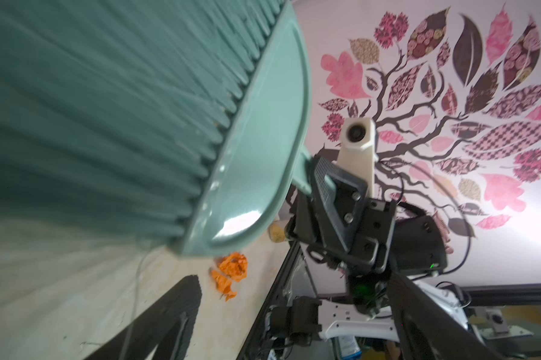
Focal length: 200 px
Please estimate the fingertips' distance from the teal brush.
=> roughly 8.8 centimetres
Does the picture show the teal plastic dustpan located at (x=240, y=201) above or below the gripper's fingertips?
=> Above.
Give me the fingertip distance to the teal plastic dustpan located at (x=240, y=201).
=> Approximately 4.5 centimetres.
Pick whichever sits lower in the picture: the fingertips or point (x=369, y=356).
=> Point (x=369, y=356).
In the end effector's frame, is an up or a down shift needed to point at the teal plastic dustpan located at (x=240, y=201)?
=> Up.
